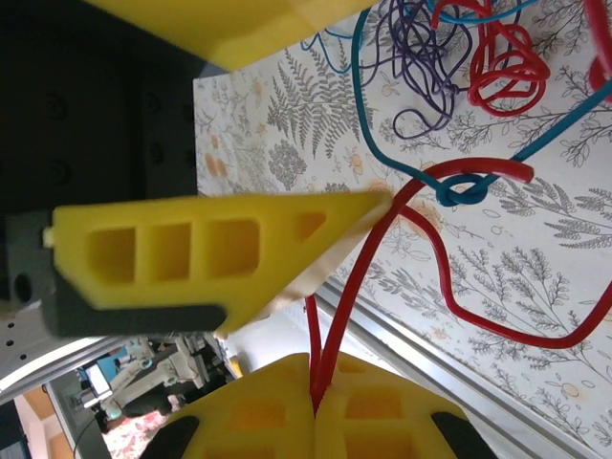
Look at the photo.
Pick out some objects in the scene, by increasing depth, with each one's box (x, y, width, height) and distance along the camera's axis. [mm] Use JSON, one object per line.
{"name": "blue rope", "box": [426, 0, 112, 25], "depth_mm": 194}
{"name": "purple rope", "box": [361, 0, 111, 140], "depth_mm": 230}

